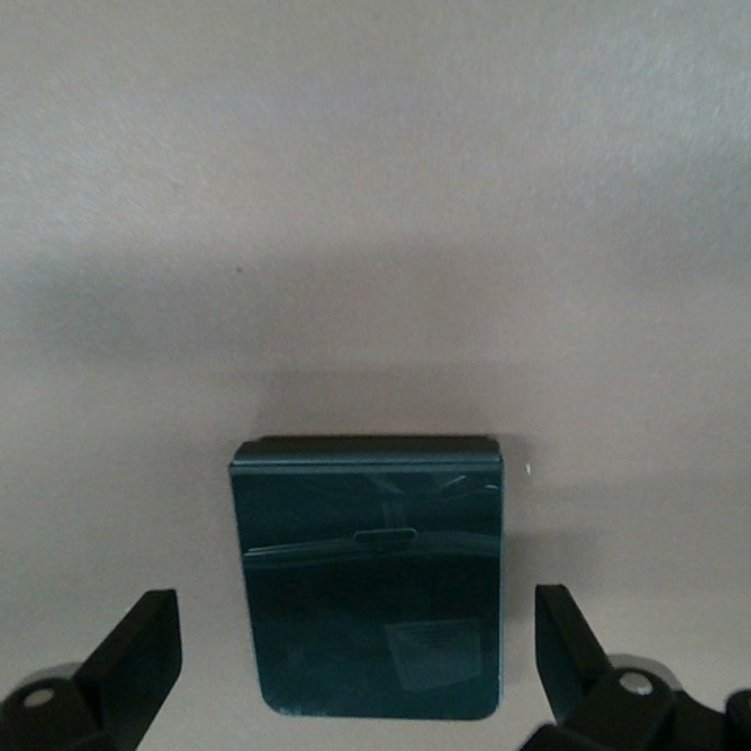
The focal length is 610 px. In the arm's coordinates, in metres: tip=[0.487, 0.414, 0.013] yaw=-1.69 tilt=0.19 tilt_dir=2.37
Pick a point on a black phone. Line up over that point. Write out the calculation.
Black phone: pixel (365, 579)
Where the gripper would land: (358, 598)
Offset right in the image ≈ 0.002 m
Offset up in the image ≈ 0.006 m
Image right, in the arm's axes = (cos(yaw), sin(yaw)) = (cos(-1.69), sin(-1.69)) = (-0.119, -0.993)
Image up, in the arm's axes = (-sin(yaw), cos(yaw)) = (0.993, -0.119)
Move = offset right × image right + offset up × image up = 0.002 × (-0.119, -0.993) + 0.006 × (0.993, -0.119) = (0.006, -0.003) m
Target = tip + move = (0.487, 0.414) + (0.006, -0.003) = (0.493, 0.411) m
Distance to move = √(0.006² + (-0.003)²) = 0.007 m
Lined up to begin with (within 0.02 m)? 0.007 < 0.02, so yes
